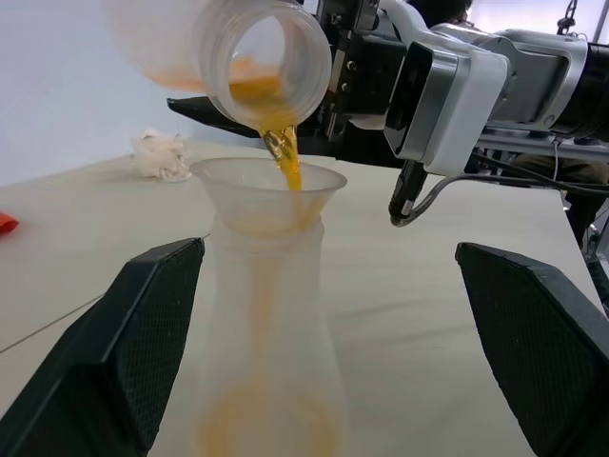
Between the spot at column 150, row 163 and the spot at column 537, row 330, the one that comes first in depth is the spot at column 537, row 330.
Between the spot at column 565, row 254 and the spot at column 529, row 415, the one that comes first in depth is the spot at column 529, row 415.
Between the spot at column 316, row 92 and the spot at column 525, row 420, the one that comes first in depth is the spot at column 525, row 420.
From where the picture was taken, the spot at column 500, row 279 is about 8.2 cm away.
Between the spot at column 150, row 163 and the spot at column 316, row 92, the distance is 52.4 cm.
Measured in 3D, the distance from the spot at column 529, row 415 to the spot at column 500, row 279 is 2.7 cm.
